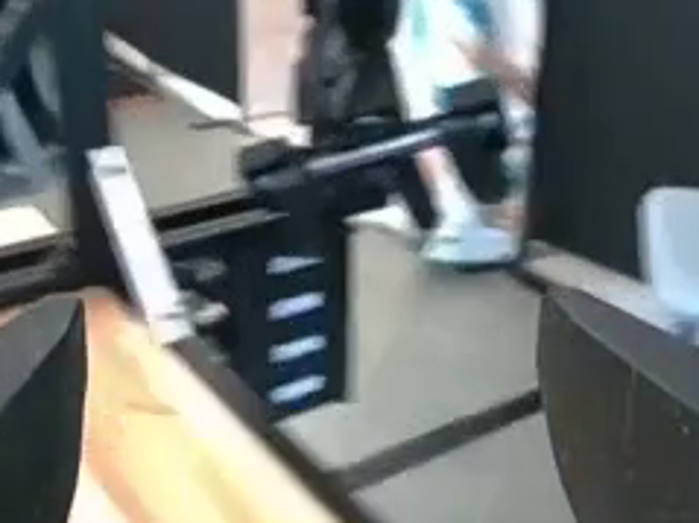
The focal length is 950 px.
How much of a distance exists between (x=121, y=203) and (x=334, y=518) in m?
0.29

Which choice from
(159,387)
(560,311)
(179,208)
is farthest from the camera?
(179,208)

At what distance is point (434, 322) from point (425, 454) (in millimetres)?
529

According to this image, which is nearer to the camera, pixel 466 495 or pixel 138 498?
pixel 138 498

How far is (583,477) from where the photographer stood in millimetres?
100

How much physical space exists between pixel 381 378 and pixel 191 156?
136.7cm

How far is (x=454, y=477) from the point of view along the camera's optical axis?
1881mm

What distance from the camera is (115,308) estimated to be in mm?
721

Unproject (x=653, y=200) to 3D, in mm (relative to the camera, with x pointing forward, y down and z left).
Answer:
(1124, -73, -340)

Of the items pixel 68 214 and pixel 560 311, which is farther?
pixel 68 214

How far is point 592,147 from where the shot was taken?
2.40 metres

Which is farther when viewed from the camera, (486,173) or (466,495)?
(466,495)

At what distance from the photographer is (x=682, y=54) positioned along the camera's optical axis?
2.16 m

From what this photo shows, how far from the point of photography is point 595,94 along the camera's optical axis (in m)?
2.34

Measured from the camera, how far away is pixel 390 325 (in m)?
2.39

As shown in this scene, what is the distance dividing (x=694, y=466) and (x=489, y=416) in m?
2.03

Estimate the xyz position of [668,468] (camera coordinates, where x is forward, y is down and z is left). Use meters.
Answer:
(0.086, 0.017, -0.026)

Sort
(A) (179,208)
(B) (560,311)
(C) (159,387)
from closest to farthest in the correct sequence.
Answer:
(B) (560,311) < (C) (159,387) < (A) (179,208)

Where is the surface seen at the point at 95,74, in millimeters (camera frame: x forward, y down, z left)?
(646, -132, 180)

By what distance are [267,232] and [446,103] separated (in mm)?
203

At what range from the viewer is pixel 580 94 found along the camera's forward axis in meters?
2.37

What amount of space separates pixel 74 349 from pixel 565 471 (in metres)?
0.05

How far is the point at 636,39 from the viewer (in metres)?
2.22
